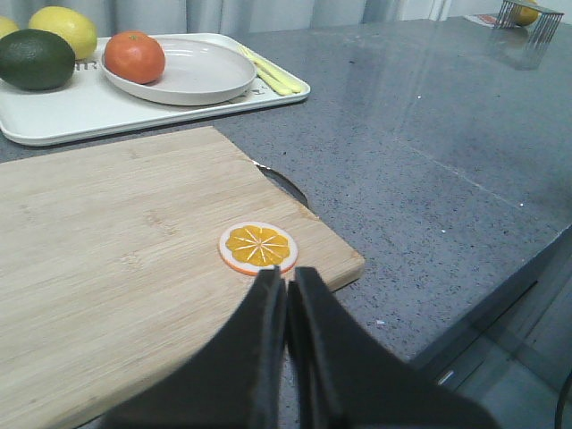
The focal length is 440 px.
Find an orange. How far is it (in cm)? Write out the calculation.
Position in the image: (251, 246)
Opposite edges: (219, 248), (297, 248)
Size in pixels = 297 − 219 = 78 px
Physical size ≈ 5.8 cm
Depth = focal length × physical size / size in pixels = 440 × 5.8 / 78 = 32.7 cm
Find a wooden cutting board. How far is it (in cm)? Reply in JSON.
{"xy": [118, 285], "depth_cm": 28.0}
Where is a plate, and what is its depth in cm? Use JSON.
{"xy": [206, 73], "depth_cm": 63.2}
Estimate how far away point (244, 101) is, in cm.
57.2
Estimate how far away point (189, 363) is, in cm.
7.3
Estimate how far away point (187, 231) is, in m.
0.331
